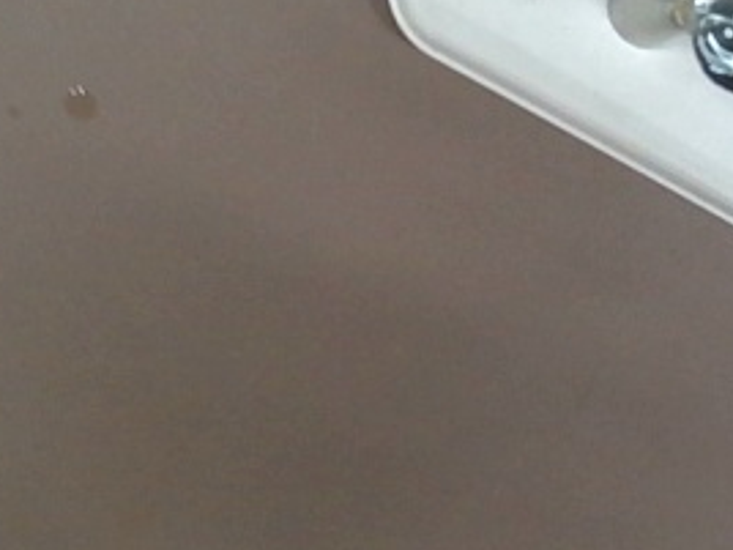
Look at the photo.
Q: The spot at 397,17 is it farther from camera than the spot at 118,545? (yes/no)
A: no
Q: From the camera, how far is the spot at 430,283? Roughly is fine.
A: 48 cm
Q: How far off is the spot at 209,28 from whoever took this picture? Roughly is fine.
A: 44 cm
Q: Please report the distance between the lens and the spot at 406,378. Roughly is fine.
A: 50 cm
